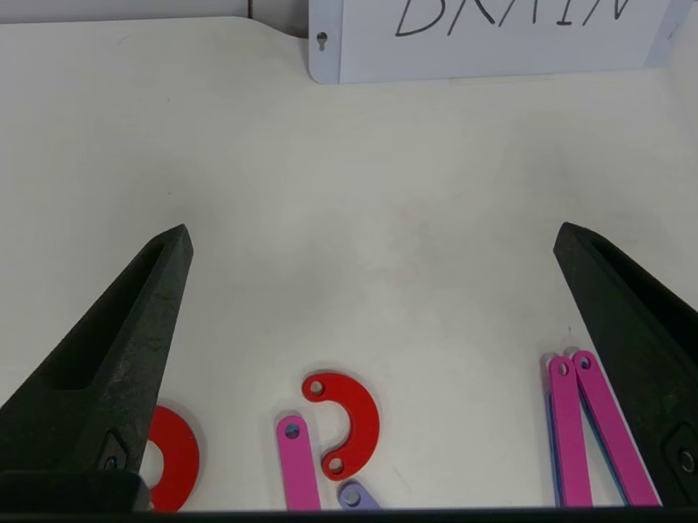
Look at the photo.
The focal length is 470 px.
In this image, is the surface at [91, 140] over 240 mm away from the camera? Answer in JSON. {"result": true}
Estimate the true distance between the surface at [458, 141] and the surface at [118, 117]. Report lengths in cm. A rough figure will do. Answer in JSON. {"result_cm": 27}
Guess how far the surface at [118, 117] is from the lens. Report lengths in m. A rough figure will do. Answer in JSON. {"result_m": 0.34}
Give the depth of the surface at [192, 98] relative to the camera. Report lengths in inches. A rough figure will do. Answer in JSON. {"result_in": 14}
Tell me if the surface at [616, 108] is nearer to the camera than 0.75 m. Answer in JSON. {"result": true}
